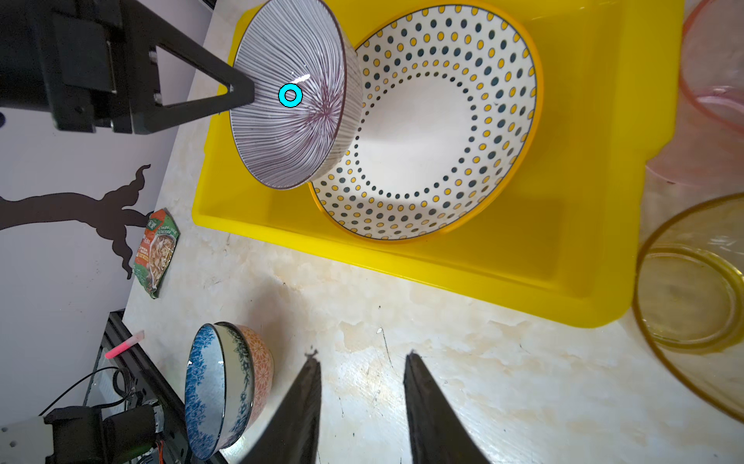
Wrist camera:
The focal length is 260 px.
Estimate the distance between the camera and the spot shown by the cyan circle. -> Looking through the camera, the spot shown by the cyan circle is about 8.5 inches away.
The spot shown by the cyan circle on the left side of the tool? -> yes
